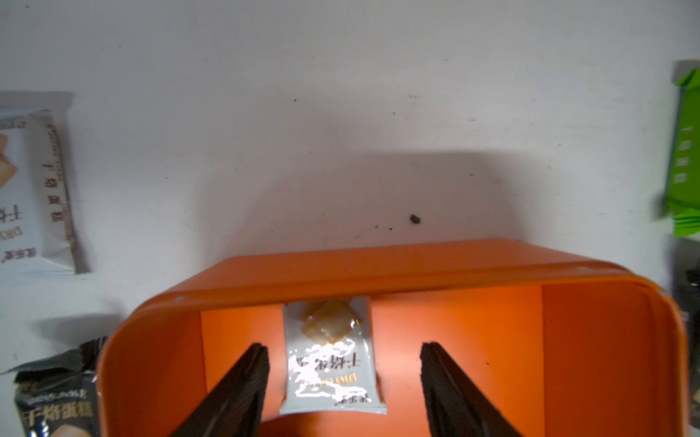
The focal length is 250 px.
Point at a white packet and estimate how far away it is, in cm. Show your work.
Pixel: (331, 375)
Edges: (287, 356), (373, 355)
Apparent span = √((373 − 287)² + (356 − 355)²) = 86 px
Real span ≈ 4.2 cm
Distance = focal length × real span ÷ apparent span = 250 × 4.2 ÷ 86 = 12.2 cm
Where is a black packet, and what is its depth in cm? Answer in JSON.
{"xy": [59, 414], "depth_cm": 11.7}
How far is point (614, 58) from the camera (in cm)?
12.7
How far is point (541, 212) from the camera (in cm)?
13.1
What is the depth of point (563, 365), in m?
0.12
